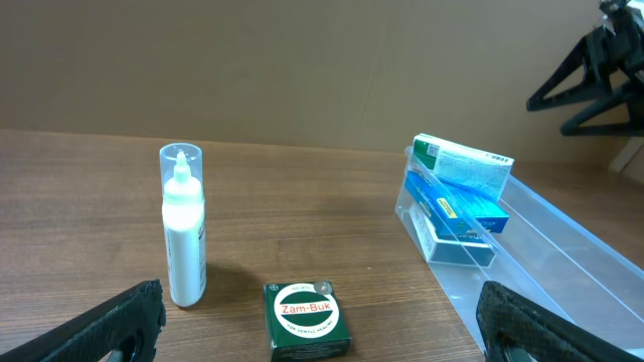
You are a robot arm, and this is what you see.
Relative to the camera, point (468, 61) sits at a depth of 62.4 centimeters.
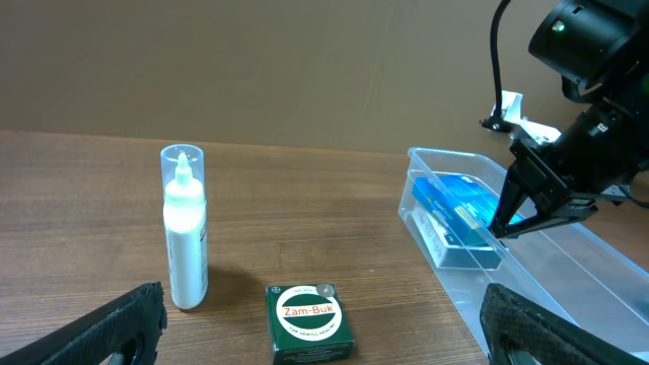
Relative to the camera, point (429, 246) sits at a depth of 40.1 centimeters.
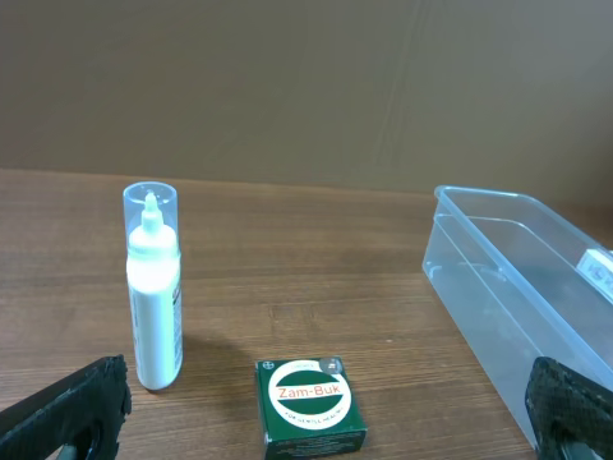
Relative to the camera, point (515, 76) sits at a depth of 60.5 centimeters.
